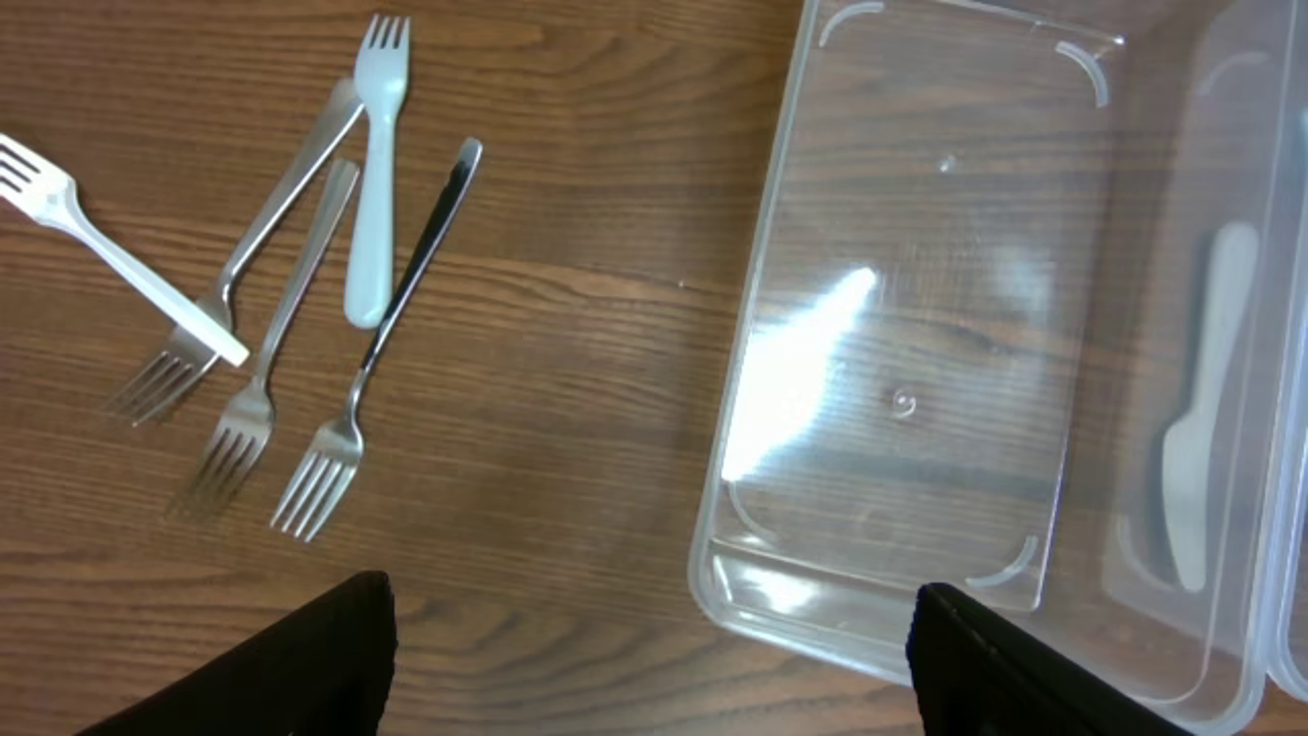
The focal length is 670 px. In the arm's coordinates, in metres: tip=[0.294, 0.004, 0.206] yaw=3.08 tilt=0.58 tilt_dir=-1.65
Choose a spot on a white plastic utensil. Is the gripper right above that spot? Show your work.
White plastic utensil: at (37, 187)
Spot straight below the gripper: (645, 499)
Error right in the picture ≈ -0.292 m
Error up in the picture ≈ 0.143 m
Picture right, in the arm's axes = (cos(yaw), sin(yaw)) = (cos(3.08), sin(3.08)) = (-0.998, 0.062)
Picture up, in the arm's axes = (-sin(yaw), cos(yaw)) = (-0.062, -0.998)
Move = error right × picture right + error up × picture up = -0.292 × (-0.998, 0.062) + 0.143 × (-0.062, -0.998) = (0.283, -0.161) m
New position = tip + move = (0.294, 0.004) + (0.283, -0.161) = (0.577, -0.157) m
Length of the move = √(0.283² + (-0.161)²) = 0.326 m
Lined up (within 0.02 m)? 0.326 ≥ 0.02, so no
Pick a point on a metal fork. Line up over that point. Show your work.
Metal fork: at (334, 456)
Spot straight below the gripper: (645, 499)
Error right in the picture ≈ -0.144 m
Error up in the picture ≈ 0.017 m
Picture right, in the arm's axes = (cos(yaw), sin(yaw)) = (cos(3.08), sin(3.08)) = (-0.998, 0.062)
Picture up, in the arm's axes = (-sin(yaw), cos(yaw)) = (-0.062, -0.998)
Move = error right × picture right + error up × picture up = -0.144 × (-0.998, 0.062) + 0.017 × (-0.062, -0.998) = (0.143, -0.026) m
New position = tip + move = (0.294, 0.004) + (0.143, -0.026) = (0.437, -0.022) m
Length of the move = √(0.143² + (-0.026)²) = 0.145 m
Lined up before moving (within 0.02 m)? 0.145 ≥ 0.02, so no
